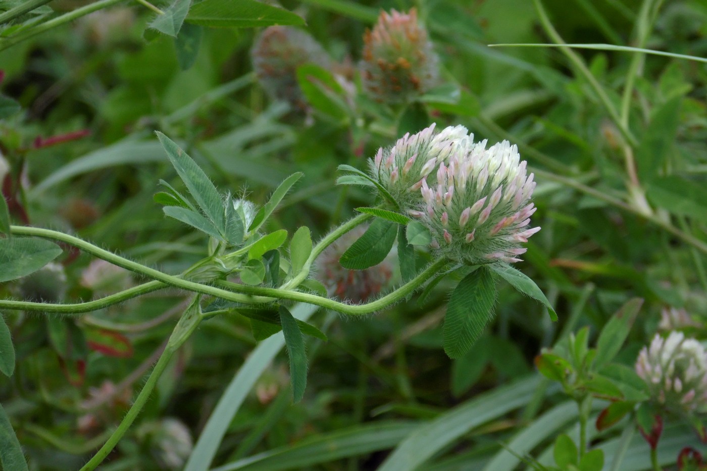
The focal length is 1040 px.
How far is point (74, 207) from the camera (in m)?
0.333
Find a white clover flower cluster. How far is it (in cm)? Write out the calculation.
Position in the image: (461, 192)
Edges: (380, 148), (528, 236)
Apparent span = sqrt((528 - 380)**2 + (236 - 148)**2) = 172 px
True span ~ 2.5 cm
Depth = focal length * true span / apparent span = 1040 * 2.5 / 172 = 15.1 cm
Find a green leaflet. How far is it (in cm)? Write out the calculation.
Position in the image: (295, 354)
Edges: (286, 308), (301, 399)
Apparent span = sqrt((301 - 286)**2 + (399 - 308)**2) = 92 px
True span ~ 1.4 cm
Depth = focal length * true span / apparent span = 1040 * 1.4 / 92 = 15.8 cm
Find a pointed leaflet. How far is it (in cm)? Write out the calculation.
Position in the image: (195, 181)
Edges: (158, 131), (222, 229)
Apparent span = sqrt((222 - 158)**2 + (229 - 131)**2) = 117 px
True span ~ 1.8 cm
Depth = focal length * true span / apparent span = 1040 * 1.8 / 117 = 16.0 cm
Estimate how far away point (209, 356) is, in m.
0.305
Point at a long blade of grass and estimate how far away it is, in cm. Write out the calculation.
Position in the image: (326, 448)
Edges: (212, 470), (418, 423)
Apparent span = sqrt((418 - 212)**2 + (470 - 423)**2) = 211 px
True span ~ 4.9 cm
Depth = focal length * true span / apparent span = 1040 * 4.9 / 211 = 24.2 cm
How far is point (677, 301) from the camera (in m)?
0.238
